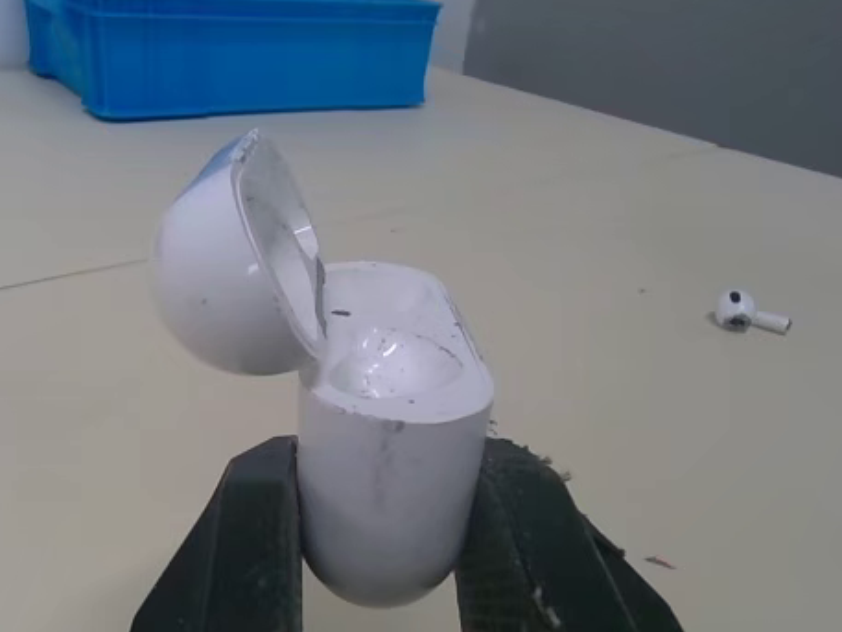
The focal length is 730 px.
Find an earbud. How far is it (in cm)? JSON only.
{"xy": [736, 316], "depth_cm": 30.0}
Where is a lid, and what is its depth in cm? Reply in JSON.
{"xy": [236, 262], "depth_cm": 6.8}
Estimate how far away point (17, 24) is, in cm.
60.3
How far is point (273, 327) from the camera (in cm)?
7.0
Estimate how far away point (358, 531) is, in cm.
7.5
